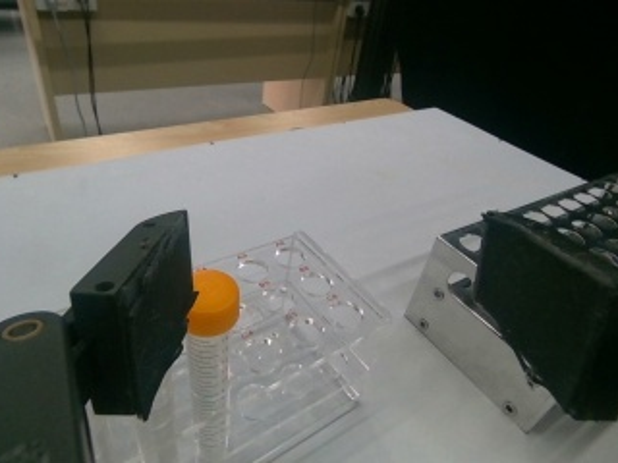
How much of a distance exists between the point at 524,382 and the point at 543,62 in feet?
3.71

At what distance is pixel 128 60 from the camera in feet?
4.66

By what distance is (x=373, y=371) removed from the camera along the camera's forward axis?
26.4cm

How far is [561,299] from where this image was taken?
8.0 centimetres

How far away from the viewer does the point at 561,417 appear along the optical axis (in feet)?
0.84

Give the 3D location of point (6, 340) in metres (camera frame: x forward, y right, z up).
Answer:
(0.062, -0.046, -0.017)

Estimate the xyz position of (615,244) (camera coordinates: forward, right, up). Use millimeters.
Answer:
(287, 204, -8)

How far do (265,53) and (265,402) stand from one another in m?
1.69

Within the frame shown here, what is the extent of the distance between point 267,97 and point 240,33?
0.87 metres

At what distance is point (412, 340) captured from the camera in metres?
0.29

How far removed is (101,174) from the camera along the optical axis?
396mm

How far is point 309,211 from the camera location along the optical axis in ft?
1.30

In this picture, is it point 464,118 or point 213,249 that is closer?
point 213,249

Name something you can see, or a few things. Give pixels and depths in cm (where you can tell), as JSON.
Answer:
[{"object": "capped tube", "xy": [213, 373], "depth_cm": 14.8}, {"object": "clear rack", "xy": [308, 328]}]

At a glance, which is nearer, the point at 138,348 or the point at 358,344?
the point at 138,348

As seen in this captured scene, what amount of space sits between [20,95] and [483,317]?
2658 millimetres

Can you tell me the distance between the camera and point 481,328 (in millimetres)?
253

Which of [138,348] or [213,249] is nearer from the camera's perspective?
[138,348]
